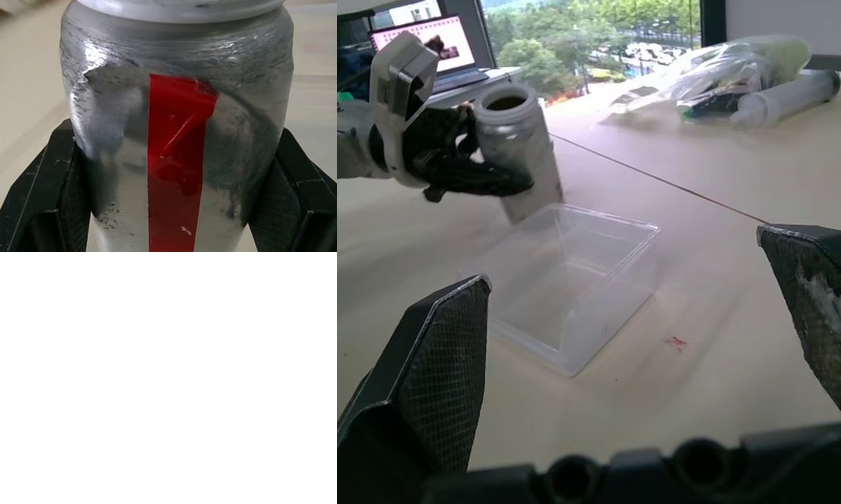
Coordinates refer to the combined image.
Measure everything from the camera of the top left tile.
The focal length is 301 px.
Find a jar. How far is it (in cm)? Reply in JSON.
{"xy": [175, 128], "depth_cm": 5.7}
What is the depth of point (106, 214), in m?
0.07
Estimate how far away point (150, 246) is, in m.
0.07
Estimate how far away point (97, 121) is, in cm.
6.1
